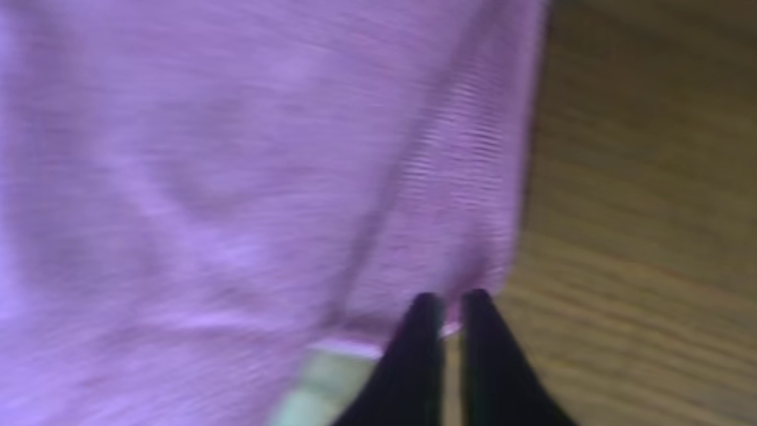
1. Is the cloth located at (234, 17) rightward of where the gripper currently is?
no
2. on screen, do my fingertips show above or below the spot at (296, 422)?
above
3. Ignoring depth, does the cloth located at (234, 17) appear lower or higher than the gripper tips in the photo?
higher
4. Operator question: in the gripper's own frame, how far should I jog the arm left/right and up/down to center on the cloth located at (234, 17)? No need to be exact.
left: 6 cm / up: 4 cm
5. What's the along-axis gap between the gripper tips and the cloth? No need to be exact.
9 cm
